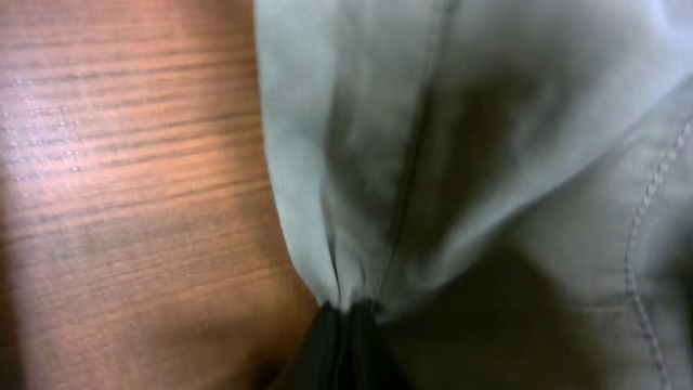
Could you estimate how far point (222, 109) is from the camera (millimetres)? Roughly 80 mm.
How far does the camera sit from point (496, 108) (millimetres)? I'd say 106 mm.
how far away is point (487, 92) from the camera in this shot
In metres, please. The camera is 0.104 m from point (487, 92).
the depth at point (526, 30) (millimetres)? Somewhere near 103 mm.
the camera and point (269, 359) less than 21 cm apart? yes
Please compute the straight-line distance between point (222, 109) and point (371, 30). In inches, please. It comes to 1.6 in.
